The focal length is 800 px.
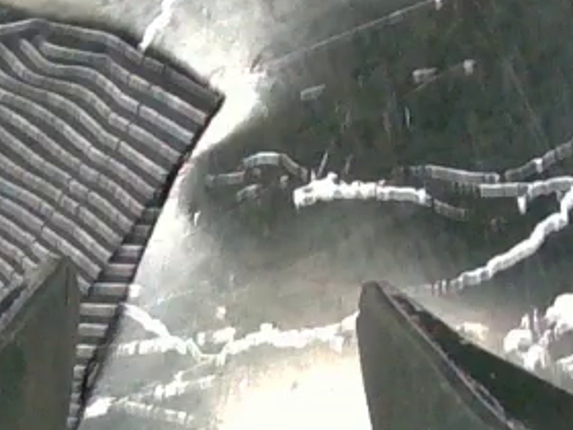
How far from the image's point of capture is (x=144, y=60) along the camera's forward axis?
0.170 m

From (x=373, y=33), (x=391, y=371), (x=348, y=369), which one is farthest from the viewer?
(x=348, y=369)

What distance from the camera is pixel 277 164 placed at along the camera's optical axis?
17.1 cm

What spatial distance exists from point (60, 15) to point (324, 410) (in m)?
0.106

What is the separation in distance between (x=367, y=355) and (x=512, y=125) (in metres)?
0.054

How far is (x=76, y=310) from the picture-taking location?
0.148 m

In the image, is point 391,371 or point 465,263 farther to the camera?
point 465,263

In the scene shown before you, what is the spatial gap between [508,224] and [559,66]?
0.032m

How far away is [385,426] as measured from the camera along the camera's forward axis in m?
0.125

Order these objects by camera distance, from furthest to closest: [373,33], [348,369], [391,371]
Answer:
[348,369]
[373,33]
[391,371]

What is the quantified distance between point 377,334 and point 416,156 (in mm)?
48

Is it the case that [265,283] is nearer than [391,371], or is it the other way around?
[391,371]

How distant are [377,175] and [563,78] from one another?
0.131 ft

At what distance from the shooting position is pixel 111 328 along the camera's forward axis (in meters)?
0.190

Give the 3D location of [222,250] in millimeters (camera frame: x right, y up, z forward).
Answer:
(-15, -8, 179)

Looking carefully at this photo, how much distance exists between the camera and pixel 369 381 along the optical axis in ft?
0.456

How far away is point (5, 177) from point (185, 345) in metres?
0.058

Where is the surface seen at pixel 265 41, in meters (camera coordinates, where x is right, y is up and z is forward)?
(-0.005, 0.035, 0.164)

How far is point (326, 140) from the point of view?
167 millimetres

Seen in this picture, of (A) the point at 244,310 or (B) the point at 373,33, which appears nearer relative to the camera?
(B) the point at 373,33

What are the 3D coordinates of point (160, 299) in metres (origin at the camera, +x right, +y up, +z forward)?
(-0.029, -0.020, 0.186)

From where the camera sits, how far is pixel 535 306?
16.9 cm

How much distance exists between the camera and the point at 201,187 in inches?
6.92
